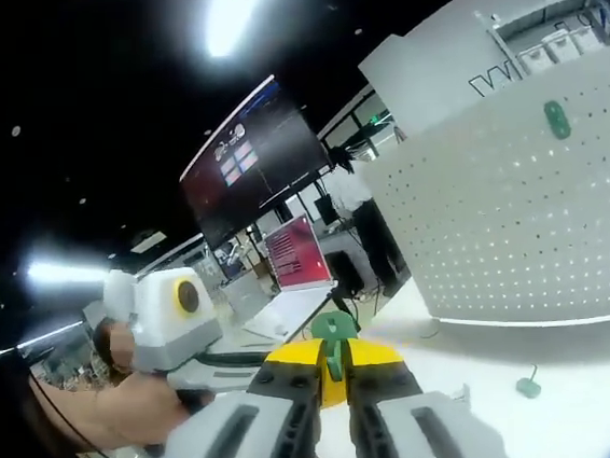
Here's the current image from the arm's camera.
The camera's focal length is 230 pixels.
camera distance the spot at (330, 225) minus the spot at (441, 223)	264 cm.
depth diff the spot at (363, 157) - the spot at (397, 110)	173 cm.
the spot at (441, 223)–the spot at (162, 264) distance	671 cm.
the spot at (265, 223) camera depth	495 cm.
the spot at (390, 169) range from camera	35 cm.
camera range to the spot at (162, 264)	543 cm.
